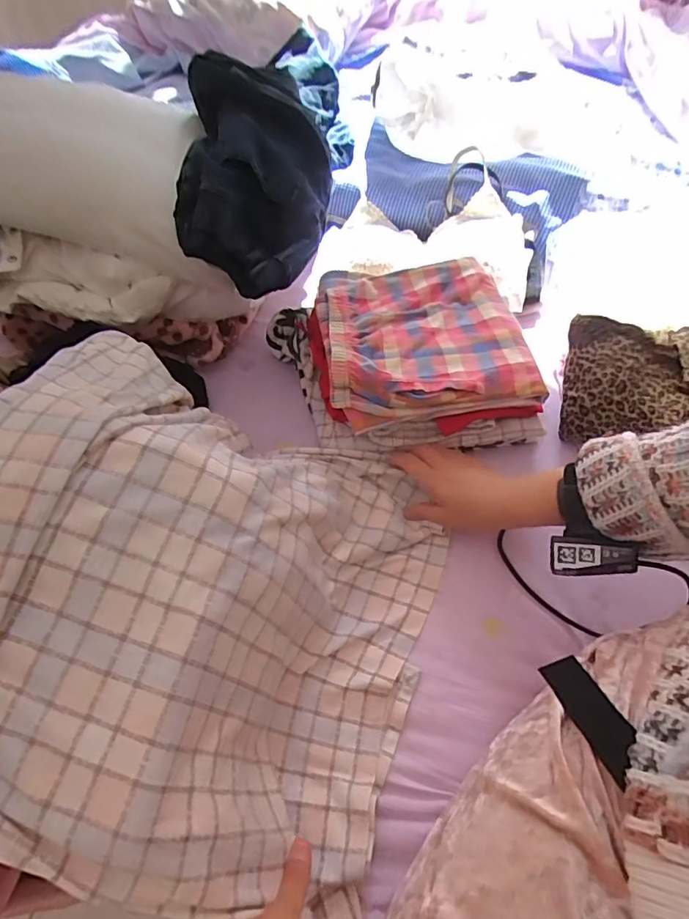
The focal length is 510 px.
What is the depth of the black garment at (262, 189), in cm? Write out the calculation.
Endpoints: (271, 66), (246, 299)
Real size: about 28.4 cm
Size in pixels = sqrt((271 - 246)^2 + (299 - 66)^2) = 234 px
Depth = focal length * real size / size in pixels = 510 * 28.4 / 234 = 61.9 cm
